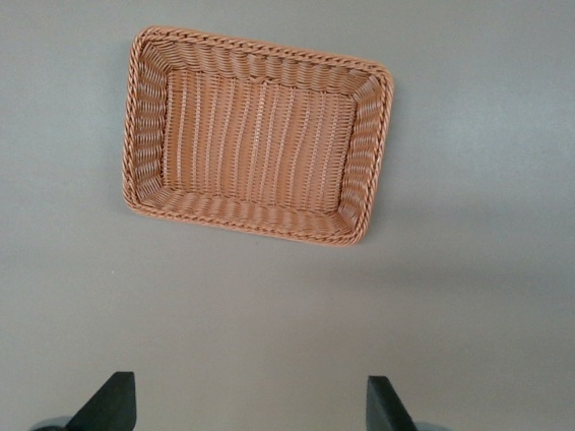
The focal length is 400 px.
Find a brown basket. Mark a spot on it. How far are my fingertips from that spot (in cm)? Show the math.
Where the fingertips would meet: pixel (251, 397), depth ≈ 16.4 cm
Brown basket: pixel (251, 136), depth ≈ 57.8 cm
Forward = object depth - fingertip depth = 57.8 - 16.4 = 41.4 cm
Right of the fingertips ≈ -2.6 cm
Down from the fingertips ≈ -22.6 cm
Total distance = √(forward² + right² + down²) = √(41.4² + (-2.6)² + (-22.6)²) = 47.2 cm
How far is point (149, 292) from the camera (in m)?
0.635
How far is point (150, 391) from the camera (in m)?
0.674
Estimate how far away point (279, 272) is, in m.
0.625
